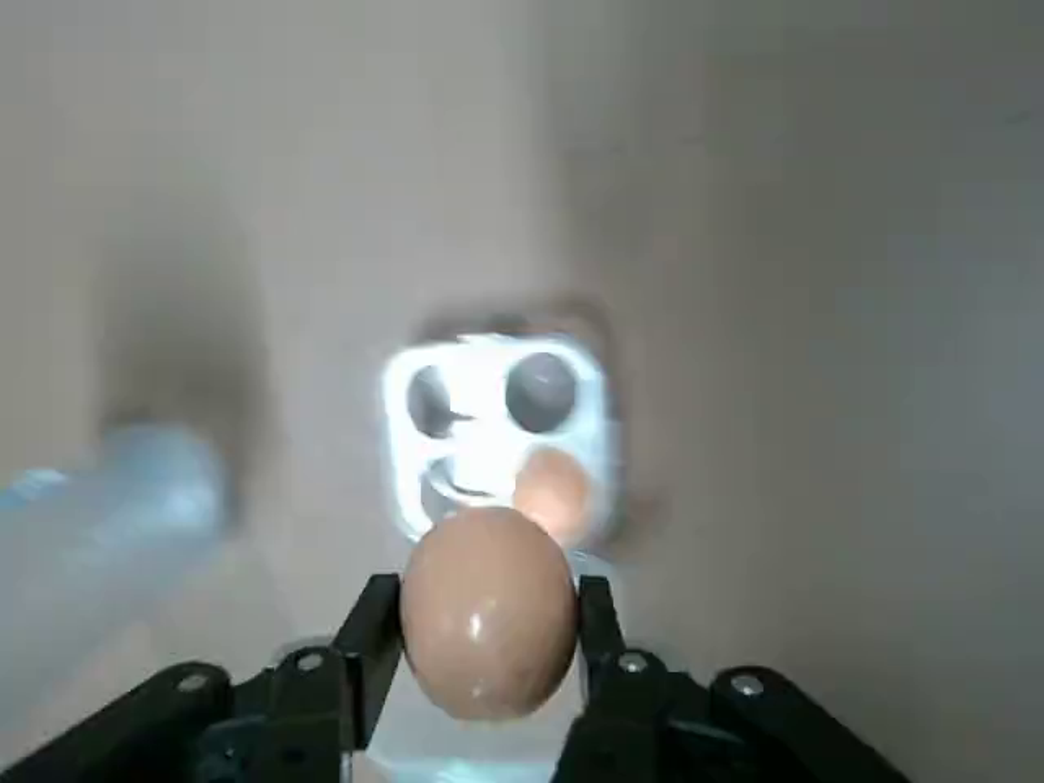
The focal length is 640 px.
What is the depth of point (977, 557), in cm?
32.1
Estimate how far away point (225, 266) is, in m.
0.321
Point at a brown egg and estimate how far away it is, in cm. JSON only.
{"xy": [486, 628], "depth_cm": 13.0}
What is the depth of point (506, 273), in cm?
30.8
